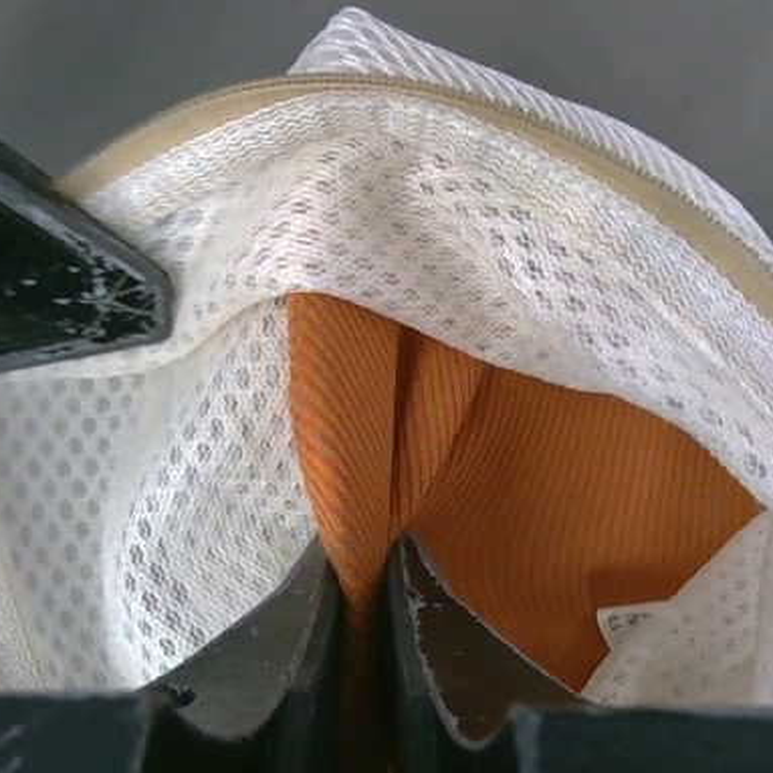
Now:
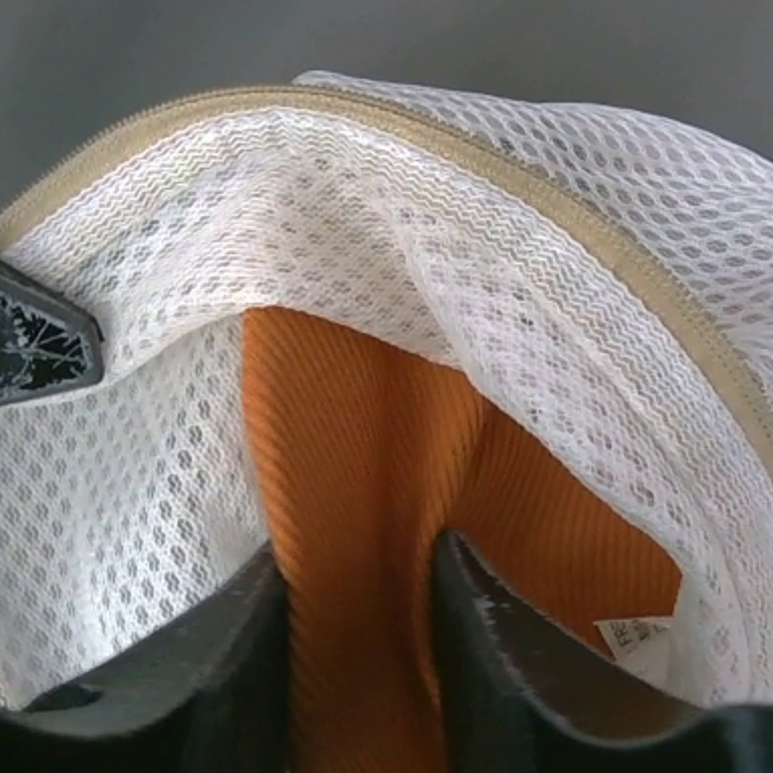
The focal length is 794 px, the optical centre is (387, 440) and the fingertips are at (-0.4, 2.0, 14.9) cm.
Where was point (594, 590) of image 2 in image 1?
[599, 579]
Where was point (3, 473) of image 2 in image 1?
[44, 444]
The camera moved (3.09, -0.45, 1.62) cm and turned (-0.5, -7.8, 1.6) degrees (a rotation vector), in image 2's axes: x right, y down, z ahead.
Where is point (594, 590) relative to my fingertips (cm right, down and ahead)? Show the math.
In image 1: (599, 579)
Lens distortion: small
Without the rotation = (599, 579) rotated by (0.5, 7.8, -1.6) degrees = (723, 571)
Parallax in x = 723 − 594 = 129 px
Pixels from centre = 723 − 387 = 336 px
Depth = (focal length × move right − pixels from centre × move ahead) ÷ parallax = (794 × 3.09 − 336 × 1.62) ÷ 129 = (2453.46 − 544.32) ÷ 129 = 1909.14 ÷ 129 = 14.8 cm
Right of the camera = (x − centre x) × depth ÷ focal length = (594 − 387) × 14.8 ÷ 794 = 3.9 cm
Down from the camera = (y − centre y) × depth ÷ focal length = (590 − 440) × 14.8 ÷ 794 = 2.8 cm
From the fingertips = (right, down, depth) − fingertips = (3.9, 2.8, 14.8) − (-0.4, 2.0, 14.9) = (4.3, 0.8, -0.1) cm
Would closing now pinch that exact spot? maybe
